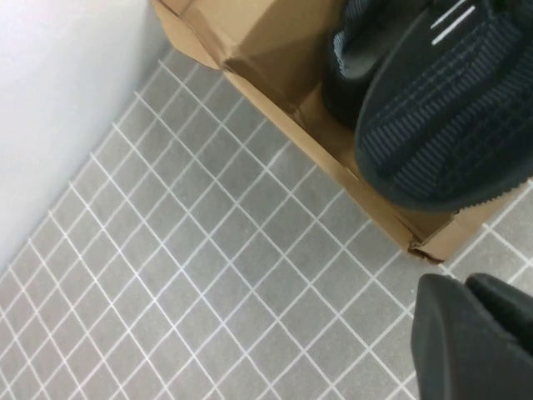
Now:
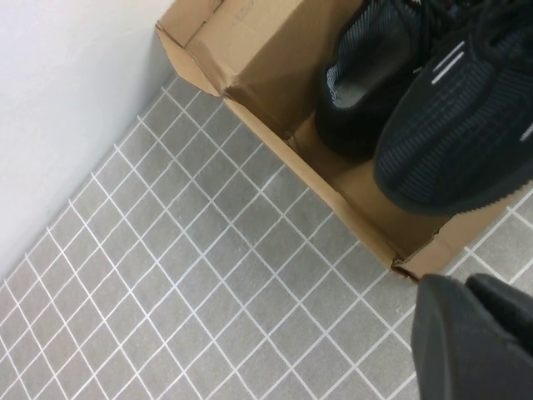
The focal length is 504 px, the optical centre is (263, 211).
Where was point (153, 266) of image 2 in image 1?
[158, 248]
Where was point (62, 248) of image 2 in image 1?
[65, 231]
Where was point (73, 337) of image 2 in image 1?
[81, 322]
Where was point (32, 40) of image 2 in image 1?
[19, 16]
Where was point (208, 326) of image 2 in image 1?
[217, 309]
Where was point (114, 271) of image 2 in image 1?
[119, 254]
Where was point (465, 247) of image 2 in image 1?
[483, 224]
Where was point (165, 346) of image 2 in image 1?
[174, 330]
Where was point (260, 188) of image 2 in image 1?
[265, 166]
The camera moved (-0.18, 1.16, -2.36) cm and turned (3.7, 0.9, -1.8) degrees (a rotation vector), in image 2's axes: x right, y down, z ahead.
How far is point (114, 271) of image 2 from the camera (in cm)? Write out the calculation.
Same point in image 1: (119, 254)
Lens distortion: small
Corrected for the turn = (119, 254) rotated by (-3.7, -0.9, 1.8) degrees = (107, 283)
Parallax in y = 283 - 271 = 12 px
Pixels from centre = 283 - 211 = 72 px
Depth = (focal length · move down - pixels from centre · move ahead) / parallax = (504 · 1.16 - 72 · (-2.36)) / 12 = (584.64 - (-169.92)) / 12 = 754.56 / 12 = 62.9 cm
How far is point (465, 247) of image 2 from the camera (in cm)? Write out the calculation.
Same point in image 1: (483, 224)
Lens distortion: small
Corrected for the turn = (483, 224) rotated by (-3.7, -0.9, 1.8) degrees = (474, 263)
Parallax in y = 263 - 247 = 16 px
Pixels from centre = 263 - 211 = 52 px
Depth = (focal length · move down - pixels from centre · move ahead) / parallax = (504 · 1.16 - 52 · (-2.36)) / 16 = (584.64 - (-122.72)) / 16 = 707.36 / 16 = 44.2 cm
